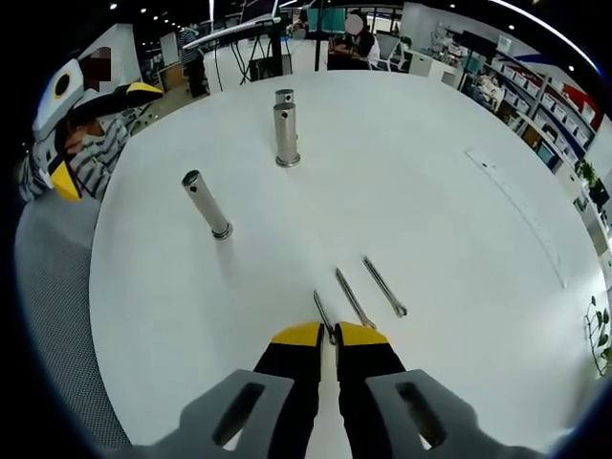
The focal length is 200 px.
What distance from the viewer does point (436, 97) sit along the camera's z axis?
1.336 feet

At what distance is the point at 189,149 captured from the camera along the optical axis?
0.733 ft

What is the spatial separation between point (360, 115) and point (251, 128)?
0.550 ft

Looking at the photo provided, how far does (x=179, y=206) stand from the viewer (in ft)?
0.561

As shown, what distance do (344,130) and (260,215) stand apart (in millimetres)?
166

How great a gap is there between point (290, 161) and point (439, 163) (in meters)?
0.188

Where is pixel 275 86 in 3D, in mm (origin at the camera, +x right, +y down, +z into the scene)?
(-93, -322, 348)

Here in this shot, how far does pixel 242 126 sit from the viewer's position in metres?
0.249

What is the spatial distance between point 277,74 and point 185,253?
755mm

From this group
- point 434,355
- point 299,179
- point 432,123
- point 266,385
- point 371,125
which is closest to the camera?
point 266,385

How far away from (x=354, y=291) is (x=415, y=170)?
0.521 ft

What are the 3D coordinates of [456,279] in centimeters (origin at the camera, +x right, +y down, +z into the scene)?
(11.7, 3.8, 13.9)

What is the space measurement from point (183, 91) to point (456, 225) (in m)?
4.569

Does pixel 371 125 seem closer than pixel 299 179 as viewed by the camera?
No

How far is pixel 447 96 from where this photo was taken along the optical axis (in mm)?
447

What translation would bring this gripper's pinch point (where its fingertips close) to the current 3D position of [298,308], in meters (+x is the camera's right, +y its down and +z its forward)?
(-0.017, -0.012, 0.003)

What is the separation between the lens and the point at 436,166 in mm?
215

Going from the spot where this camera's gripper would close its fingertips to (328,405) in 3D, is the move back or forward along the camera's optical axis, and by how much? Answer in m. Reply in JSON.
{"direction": "back", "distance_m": 0.032}

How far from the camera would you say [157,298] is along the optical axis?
0.122 metres

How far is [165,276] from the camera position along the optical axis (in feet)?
0.435

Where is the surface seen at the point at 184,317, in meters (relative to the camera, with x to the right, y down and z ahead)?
(-0.100, 0.062, 0.117)

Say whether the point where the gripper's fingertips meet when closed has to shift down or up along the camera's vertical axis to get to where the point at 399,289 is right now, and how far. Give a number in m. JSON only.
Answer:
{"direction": "up", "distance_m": 0.022}

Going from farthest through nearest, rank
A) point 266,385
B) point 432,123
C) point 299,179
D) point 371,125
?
point 432,123 > point 371,125 > point 299,179 > point 266,385

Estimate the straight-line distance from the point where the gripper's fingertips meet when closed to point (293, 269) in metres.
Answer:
0.046

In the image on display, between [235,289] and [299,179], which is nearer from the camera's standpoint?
[235,289]

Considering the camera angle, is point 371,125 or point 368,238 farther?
point 371,125

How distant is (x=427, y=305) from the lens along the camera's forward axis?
5.09 inches
